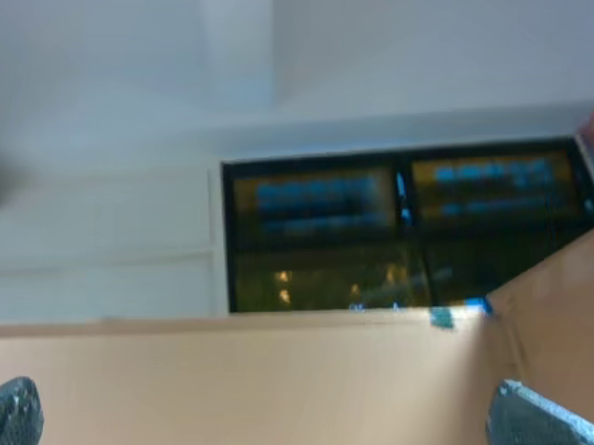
Operator: The spot at x=79, y=39 is how far from the camera?
Robot: 224 cm
Operator: how far is it the spot at x=67, y=387 to the spot at x=79, y=39
Robot: 198 cm
Operator: farther from camera: the spot at x=67, y=387 or the spot at x=329, y=32?
Robot: The spot at x=329, y=32
Operator: Along the viewing direction, how far away is the spot at x=238, y=179?
Robot: 294 cm
Operator: In terms of distance to the camera, which is greater: the spot at x=301, y=6 or the spot at x=521, y=202?
Robot: The spot at x=521, y=202
Operator: In three-dimensional space, how far apart are the spot at x=369, y=116 and the spot at x=238, y=179?
Robot: 89 cm
